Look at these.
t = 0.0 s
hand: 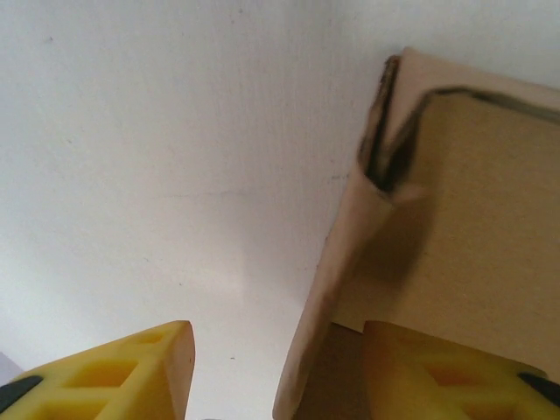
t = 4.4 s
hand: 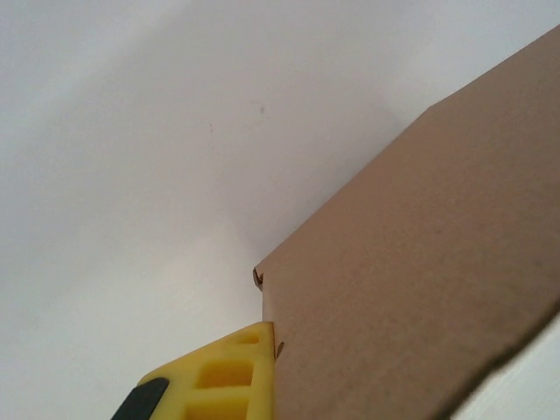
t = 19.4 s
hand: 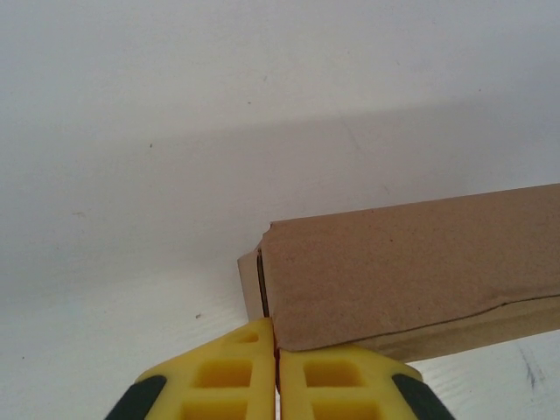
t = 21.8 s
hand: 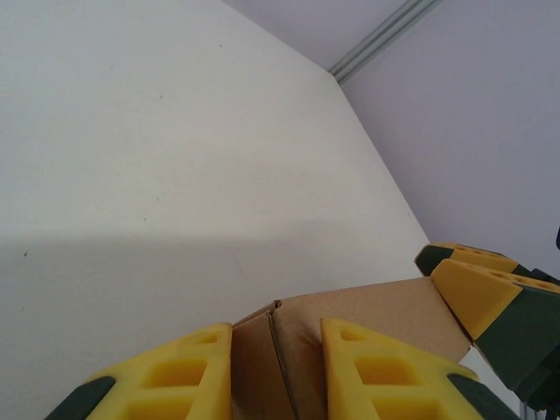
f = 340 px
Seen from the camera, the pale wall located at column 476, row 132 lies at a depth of 60 centimetres.
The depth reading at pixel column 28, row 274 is 13 centimetres.
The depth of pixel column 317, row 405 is 7 centimetres.
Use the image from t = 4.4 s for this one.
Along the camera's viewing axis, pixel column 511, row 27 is 25 centimetres out.
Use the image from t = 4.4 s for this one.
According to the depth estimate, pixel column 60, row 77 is 25 centimetres from the camera.
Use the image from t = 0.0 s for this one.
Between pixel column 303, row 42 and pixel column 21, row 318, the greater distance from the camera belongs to pixel column 21, row 318.
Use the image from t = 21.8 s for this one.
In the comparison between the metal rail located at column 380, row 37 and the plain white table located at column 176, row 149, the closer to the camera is the plain white table.
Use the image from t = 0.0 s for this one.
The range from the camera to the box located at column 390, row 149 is 7 centimetres.
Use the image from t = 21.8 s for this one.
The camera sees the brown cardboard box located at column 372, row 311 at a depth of 12 centimetres.
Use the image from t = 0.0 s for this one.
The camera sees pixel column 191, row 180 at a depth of 11 centimetres.
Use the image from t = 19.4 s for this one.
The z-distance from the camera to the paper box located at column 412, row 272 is 9 centimetres.
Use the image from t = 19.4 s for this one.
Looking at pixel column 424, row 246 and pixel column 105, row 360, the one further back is pixel column 105, row 360.
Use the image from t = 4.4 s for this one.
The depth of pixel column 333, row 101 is 24 centimetres.
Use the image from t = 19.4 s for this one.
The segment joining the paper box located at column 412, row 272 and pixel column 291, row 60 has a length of 17 centimetres.
